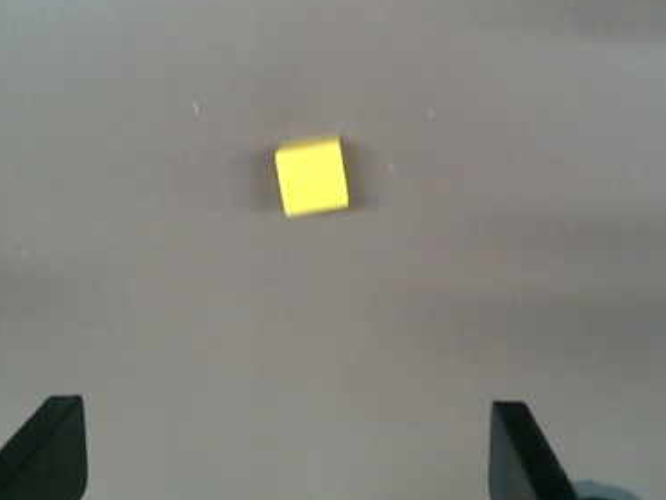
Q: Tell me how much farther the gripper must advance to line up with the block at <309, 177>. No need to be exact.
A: Around 36 cm
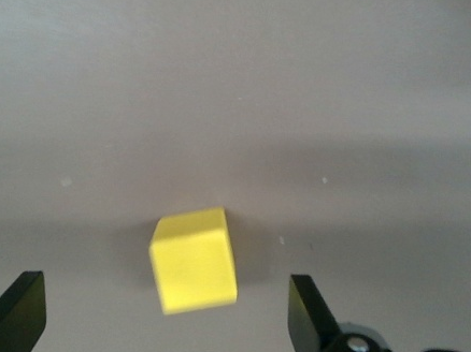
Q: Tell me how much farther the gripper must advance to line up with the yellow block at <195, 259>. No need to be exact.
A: Around 10 cm
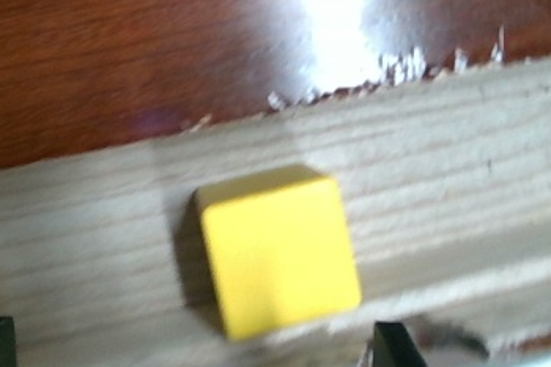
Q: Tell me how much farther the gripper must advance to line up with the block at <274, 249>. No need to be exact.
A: Around 5 cm
